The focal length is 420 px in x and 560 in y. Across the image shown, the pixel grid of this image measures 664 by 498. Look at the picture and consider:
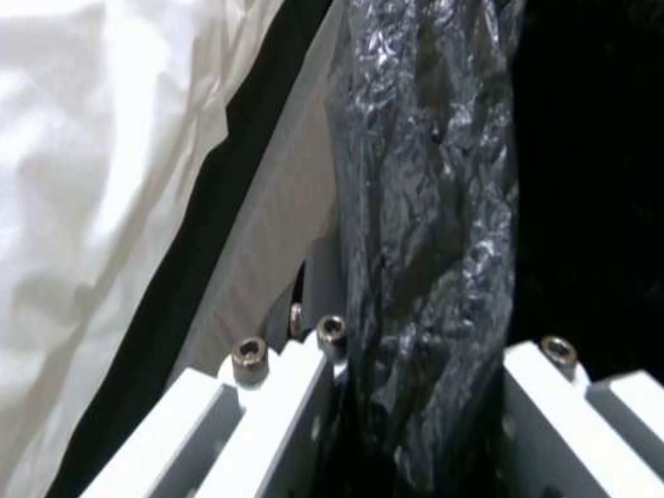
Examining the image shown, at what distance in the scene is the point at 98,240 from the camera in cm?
28.8

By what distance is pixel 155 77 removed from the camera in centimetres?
30.5

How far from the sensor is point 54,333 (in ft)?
0.877

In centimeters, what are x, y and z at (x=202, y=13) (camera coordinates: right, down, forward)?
(-10.5, -14.4, 33.7)

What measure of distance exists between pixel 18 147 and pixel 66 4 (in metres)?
0.071

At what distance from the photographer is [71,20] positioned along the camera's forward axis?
250mm

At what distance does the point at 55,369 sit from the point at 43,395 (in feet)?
0.044

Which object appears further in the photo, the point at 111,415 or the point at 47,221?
the point at 111,415

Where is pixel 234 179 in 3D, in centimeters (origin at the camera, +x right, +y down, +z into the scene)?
(-11.9, -6.4, 51.4)

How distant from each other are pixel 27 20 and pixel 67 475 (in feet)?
0.798

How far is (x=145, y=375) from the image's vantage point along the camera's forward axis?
39.2cm

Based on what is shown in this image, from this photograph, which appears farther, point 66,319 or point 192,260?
point 192,260

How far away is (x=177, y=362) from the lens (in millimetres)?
436

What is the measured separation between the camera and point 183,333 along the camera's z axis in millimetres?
440

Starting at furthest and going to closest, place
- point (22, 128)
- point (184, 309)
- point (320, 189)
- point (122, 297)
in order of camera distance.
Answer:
point (320, 189), point (184, 309), point (122, 297), point (22, 128)

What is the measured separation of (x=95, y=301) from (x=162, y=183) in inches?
3.34

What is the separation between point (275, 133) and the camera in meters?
0.605

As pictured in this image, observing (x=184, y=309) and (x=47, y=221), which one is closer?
(x=47, y=221)

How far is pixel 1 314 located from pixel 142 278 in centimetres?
11.2

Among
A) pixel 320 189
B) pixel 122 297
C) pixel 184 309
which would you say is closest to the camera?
pixel 122 297

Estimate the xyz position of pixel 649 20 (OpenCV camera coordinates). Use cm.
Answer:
(11.7, -6.3, 15.0)

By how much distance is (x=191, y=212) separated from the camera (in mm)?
439

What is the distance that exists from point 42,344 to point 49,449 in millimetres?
62
